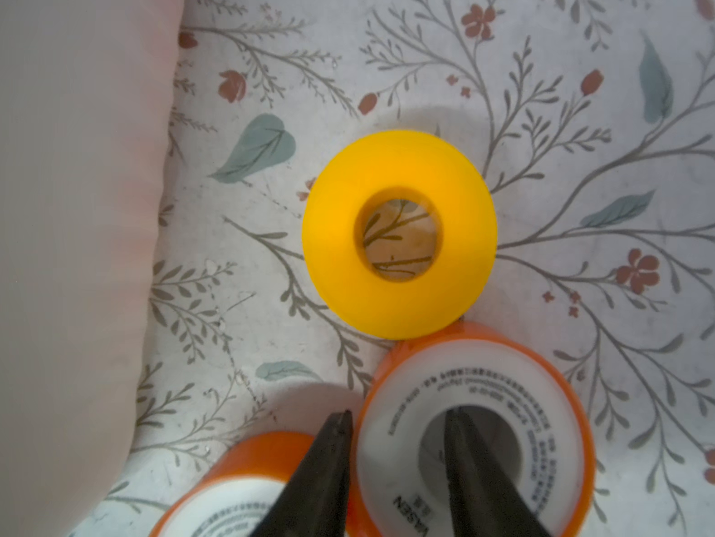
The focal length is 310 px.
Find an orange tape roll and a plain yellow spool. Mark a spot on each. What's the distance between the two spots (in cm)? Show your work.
Orange tape roll: pixel (393, 471), depth: about 8.2 cm
Plain yellow spool: pixel (405, 165), depth: about 9.0 cm
Offset in the image plane: about 7.9 cm
Depth offset = 9.0 - 8.2 = 0.8 cm
Straight-line distance = sqrt(offset in the image plane^2 + depth offset^2) = sqrt(7.9^2 + 0.8^2) = 7.9 cm
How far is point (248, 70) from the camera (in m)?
0.118
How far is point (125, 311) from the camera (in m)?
0.099
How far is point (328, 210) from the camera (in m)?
0.091
